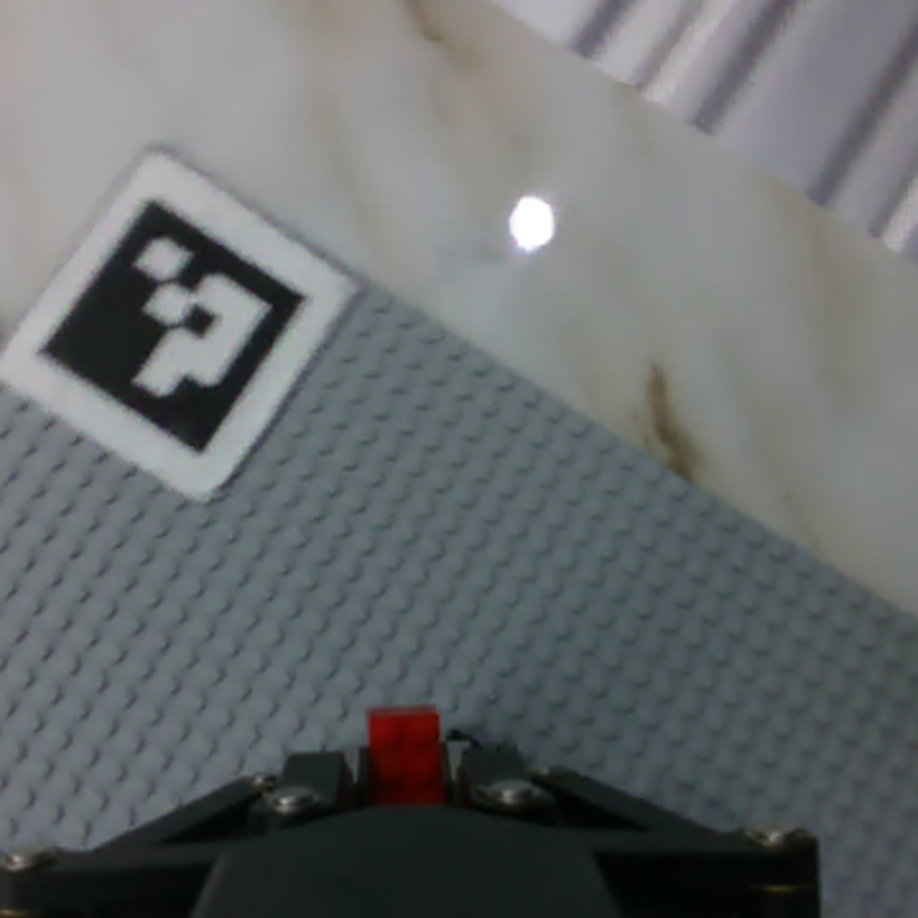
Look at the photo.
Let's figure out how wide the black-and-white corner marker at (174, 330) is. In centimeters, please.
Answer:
roughly 6.6 cm
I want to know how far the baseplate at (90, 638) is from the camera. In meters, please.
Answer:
roughly 0.291 m
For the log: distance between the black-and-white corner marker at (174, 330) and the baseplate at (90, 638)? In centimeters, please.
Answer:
roughly 8.2 cm
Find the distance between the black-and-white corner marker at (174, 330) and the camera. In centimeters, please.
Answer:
roughly 30.0 cm
